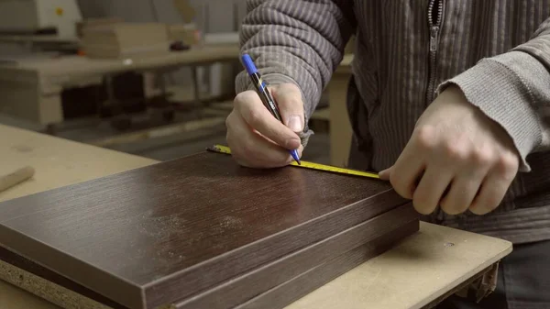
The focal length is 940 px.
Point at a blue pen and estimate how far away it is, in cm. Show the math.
Location: (264, 93)
Edge pixels: (244, 55), (300, 163)
Apparent size = √((300 − 244)² + (163 − 55)²) = 122 px
Physical size ≈ 14.5 cm
Depth = focal length × physical size ÷ apparent size = 940 × 14.5 ÷ 122 = 111.7 cm
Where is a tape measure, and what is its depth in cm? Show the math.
Location: (306, 165)
Edge pixels: (207, 148), (378, 176)
Apparent size = √((378 − 207)² + (176 − 148)²) = 173 px
Physical size ≈ 21.5 cm
Depth = focal length × physical size ÷ apparent size = 940 × 21.5 ÷ 173 = 116.8 cm
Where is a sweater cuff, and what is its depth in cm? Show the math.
Location: (502, 103)
Edge pixels: (472, 67), (536, 145)
Apparent size = √((536 − 472)² + (145 − 67)²) = 101 px
Physical size ≈ 10.2 cm
Depth = focal length × physical size ÷ apparent size = 940 × 10.2 ÷ 101 = 94.9 cm
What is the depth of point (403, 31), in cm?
118.3
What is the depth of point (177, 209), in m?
0.950
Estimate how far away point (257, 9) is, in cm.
129.9
